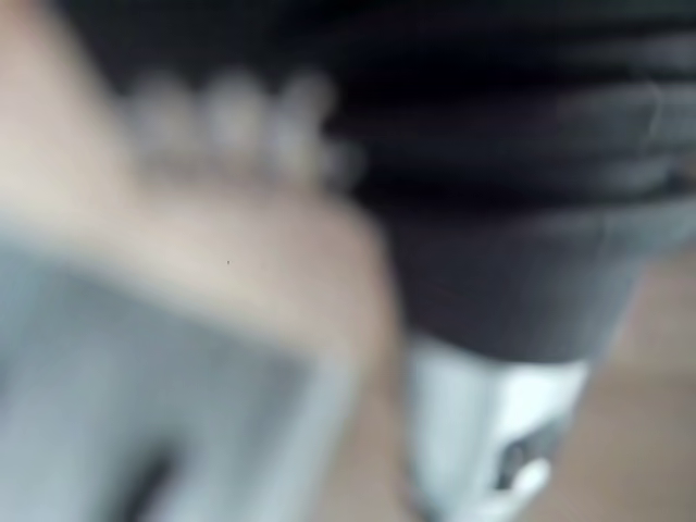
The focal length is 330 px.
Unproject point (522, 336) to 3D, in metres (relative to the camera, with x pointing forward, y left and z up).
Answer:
(0.084, -0.042, -0.017)

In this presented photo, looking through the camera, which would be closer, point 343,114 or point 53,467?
point 343,114

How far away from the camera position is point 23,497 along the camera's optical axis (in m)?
0.415

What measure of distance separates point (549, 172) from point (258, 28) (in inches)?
3.50

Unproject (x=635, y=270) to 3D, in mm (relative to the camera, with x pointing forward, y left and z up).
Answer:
(73, -61, 0)

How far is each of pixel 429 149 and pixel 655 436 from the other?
55.9 cm

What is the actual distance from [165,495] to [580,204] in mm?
647

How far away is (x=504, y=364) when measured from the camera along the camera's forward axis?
8.1 cm

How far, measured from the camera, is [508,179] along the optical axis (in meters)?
0.066

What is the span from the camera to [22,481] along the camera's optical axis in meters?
0.418

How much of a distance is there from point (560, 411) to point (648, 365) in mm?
491

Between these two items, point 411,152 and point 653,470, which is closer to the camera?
point 411,152

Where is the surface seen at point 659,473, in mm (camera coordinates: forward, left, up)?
(405, -377, -252)

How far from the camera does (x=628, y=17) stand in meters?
0.061

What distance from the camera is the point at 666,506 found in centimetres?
39.1

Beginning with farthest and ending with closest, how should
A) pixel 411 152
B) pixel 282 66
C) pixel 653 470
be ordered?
pixel 653 470 > pixel 282 66 > pixel 411 152

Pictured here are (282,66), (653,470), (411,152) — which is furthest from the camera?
(653,470)

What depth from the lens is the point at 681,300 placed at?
1.416ft

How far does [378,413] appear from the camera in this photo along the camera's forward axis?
27.75 inches

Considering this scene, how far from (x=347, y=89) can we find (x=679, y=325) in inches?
21.81

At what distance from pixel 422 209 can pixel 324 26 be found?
2.16 inches

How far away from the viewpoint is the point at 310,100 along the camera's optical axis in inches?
3.90

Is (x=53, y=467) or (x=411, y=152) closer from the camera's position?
(x=411, y=152)
